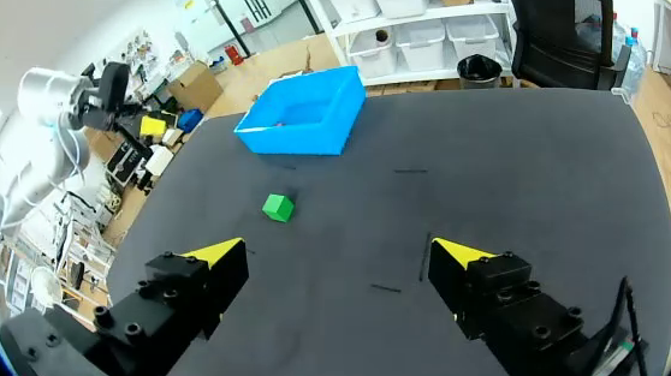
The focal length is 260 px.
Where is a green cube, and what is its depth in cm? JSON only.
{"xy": [278, 206], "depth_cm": 35.2}
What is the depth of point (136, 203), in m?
2.158
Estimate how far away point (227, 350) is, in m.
0.240
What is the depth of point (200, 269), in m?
0.061
